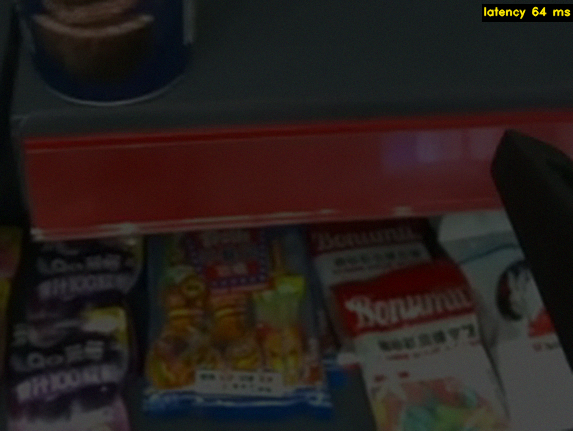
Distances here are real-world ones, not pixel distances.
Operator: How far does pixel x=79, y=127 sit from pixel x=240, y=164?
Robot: ~6.1cm
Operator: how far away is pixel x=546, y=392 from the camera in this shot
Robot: ~64.3cm
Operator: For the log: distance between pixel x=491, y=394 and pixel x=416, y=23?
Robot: ~42.4cm
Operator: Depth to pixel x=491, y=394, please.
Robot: ~63.2cm
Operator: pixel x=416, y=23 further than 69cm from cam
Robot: no
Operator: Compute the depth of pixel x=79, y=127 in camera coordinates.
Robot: ~24.0cm
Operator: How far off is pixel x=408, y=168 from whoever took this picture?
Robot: ~26.8cm
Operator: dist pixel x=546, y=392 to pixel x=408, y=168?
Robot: ~44.8cm
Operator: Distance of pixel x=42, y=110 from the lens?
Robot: ~24.1cm
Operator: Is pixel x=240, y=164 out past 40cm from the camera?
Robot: no
